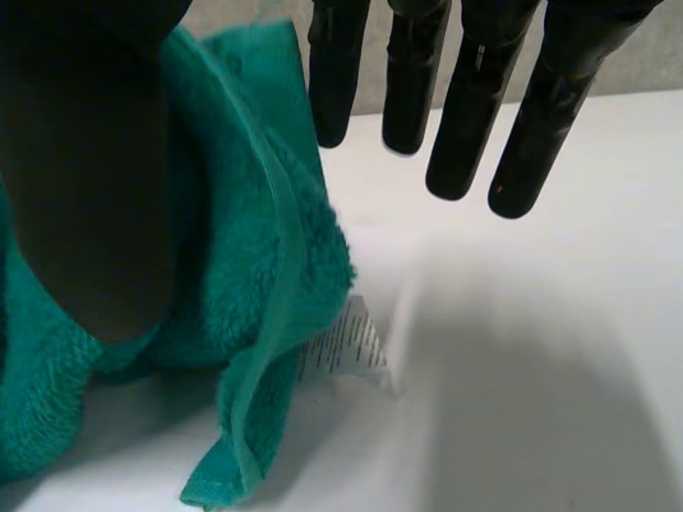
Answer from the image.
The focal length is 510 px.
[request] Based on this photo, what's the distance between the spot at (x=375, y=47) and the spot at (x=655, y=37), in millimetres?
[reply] 307
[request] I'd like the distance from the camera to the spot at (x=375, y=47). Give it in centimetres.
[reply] 62.7
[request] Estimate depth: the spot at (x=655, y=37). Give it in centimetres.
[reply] 55.8
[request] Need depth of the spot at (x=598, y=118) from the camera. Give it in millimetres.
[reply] 528
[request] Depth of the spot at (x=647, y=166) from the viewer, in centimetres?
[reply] 41.3
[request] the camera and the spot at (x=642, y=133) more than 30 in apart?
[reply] No.
